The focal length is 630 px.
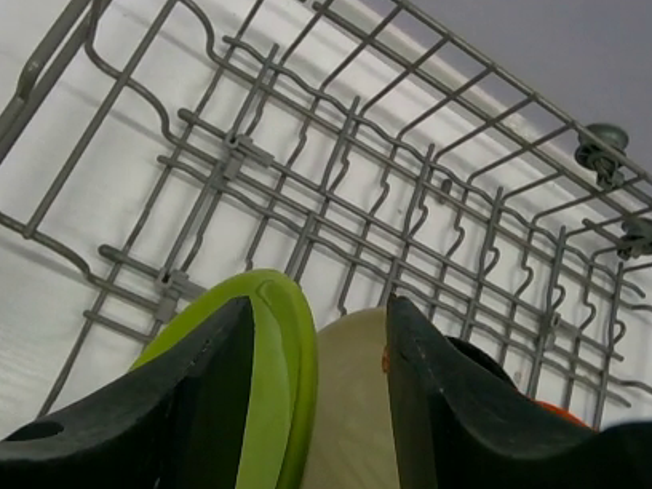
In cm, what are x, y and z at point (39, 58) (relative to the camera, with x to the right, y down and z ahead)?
(-9.9, -6.5, 21.8)

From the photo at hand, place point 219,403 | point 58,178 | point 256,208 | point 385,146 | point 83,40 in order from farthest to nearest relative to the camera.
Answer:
point 385,146 → point 256,208 → point 58,178 → point 83,40 → point 219,403

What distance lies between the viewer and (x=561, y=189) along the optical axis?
444mm

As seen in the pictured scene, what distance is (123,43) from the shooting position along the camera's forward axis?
334 millimetres

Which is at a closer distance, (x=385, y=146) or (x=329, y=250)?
(x=329, y=250)

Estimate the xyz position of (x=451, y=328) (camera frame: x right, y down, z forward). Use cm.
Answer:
(7.5, 5.0, 37.7)

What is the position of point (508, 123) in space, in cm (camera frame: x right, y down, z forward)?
(12.1, -8.0, 41.3)

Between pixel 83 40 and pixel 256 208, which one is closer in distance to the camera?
pixel 83 40

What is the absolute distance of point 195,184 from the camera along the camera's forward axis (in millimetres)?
330

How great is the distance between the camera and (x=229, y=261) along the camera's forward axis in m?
0.327

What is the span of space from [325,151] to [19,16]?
173 mm

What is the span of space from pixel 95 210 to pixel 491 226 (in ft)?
0.774

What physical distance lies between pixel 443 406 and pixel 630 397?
1.332 feet

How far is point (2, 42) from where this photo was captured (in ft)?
1.008

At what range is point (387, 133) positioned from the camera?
0.393 metres

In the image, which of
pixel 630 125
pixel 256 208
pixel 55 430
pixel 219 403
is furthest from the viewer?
pixel 630 125

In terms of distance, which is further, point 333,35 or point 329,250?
point 333,35

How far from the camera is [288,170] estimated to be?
346 millimetres

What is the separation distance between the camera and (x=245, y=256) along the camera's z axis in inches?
13.08

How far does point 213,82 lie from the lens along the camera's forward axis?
0.343 metres

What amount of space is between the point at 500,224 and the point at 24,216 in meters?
0.282

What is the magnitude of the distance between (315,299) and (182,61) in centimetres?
14.9

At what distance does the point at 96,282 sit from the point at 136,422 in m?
0.231
